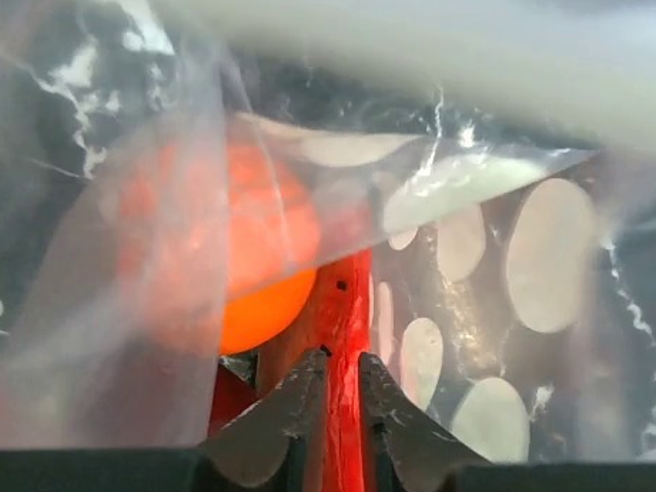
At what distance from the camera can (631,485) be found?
0.035m

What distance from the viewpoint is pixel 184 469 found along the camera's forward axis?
0.117 ft

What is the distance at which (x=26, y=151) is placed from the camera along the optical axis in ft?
0.738

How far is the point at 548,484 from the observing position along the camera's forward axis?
0.035 m

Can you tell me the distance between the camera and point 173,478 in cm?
3.5

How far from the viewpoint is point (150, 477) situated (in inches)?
1.40

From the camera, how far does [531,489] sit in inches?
1.38

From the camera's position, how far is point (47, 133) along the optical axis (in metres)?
0.226

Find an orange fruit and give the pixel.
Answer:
(257,248)

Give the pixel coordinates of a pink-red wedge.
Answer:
(348, 305)
